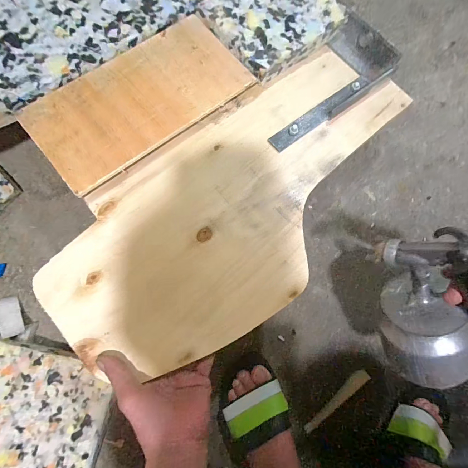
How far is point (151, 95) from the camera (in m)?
0.39
